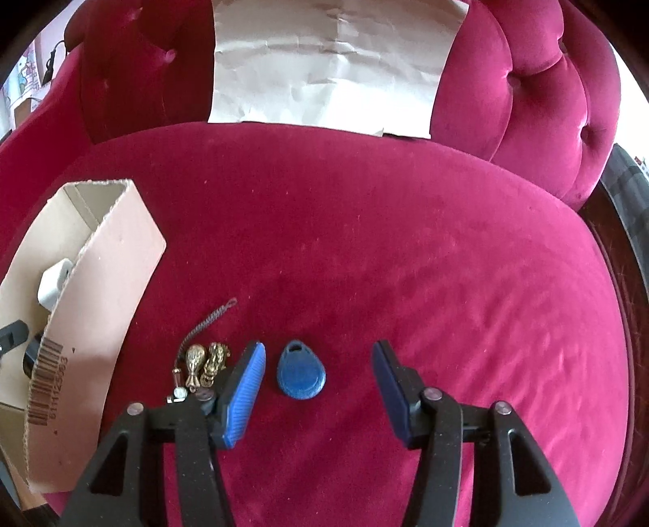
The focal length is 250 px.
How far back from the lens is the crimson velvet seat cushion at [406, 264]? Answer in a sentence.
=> In this image, the depth of the crimson velvet seat cushion at [406, 264] is roughly 17.2 cm.
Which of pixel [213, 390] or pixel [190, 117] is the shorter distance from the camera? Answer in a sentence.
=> Between pixel [190, 117] and pixel [213, 390], the nearer to the camera turns out to be pixel [213, 390].
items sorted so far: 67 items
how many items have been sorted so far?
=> 67 items
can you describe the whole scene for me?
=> the camera looks down at a plush crimson chair, with two dark gripper fingers reaching in from the bottom. a blue teardrop-shaped fob and some metal trinkets lie on the seat, and an open cardboard box sits at the left. a creased pale sheet is up against the tufted backrest.
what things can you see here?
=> there's an open cardboard box with a few items inside, a blue key fob, a small bunch of metal charms with a spring-like cord, and a sheet of pale paper on a tufted chair.
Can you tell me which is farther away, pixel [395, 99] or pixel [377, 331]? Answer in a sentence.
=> When pixel [395, 99] and pixel [377, 331] are compared by camera distance, the farther is pixel [395, 99].
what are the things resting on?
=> they're on the seat of a deep pinkish-red velvet chair with a buttoned back.
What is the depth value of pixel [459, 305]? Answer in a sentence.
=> Judging by eye, pixel [459, 305] is 15.7 cm from the camera.
